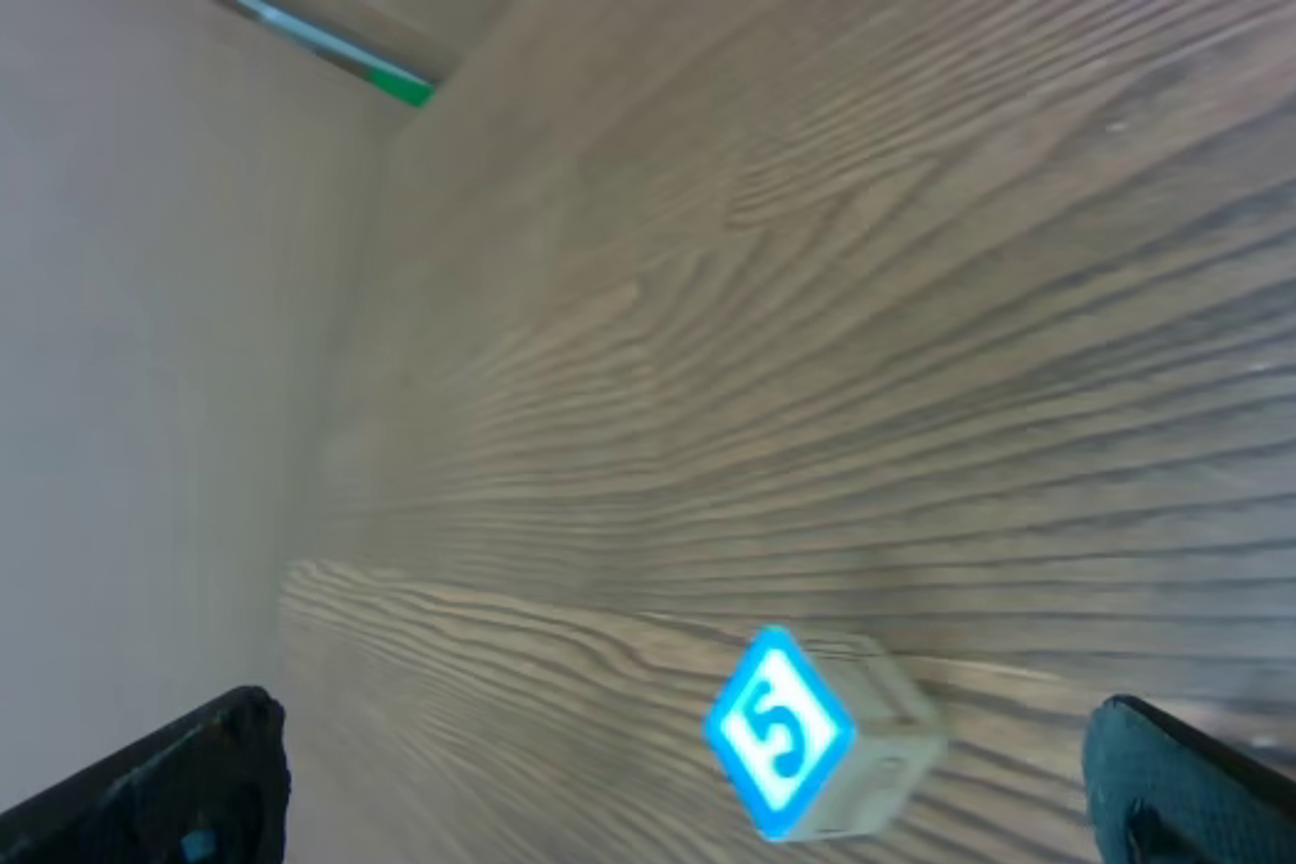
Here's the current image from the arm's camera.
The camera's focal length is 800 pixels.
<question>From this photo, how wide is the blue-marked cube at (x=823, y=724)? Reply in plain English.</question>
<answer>It's about 4.4 cm across.</answer>
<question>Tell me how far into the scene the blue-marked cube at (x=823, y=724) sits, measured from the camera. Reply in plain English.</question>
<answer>Estimated at 14.5 cm.</answer>
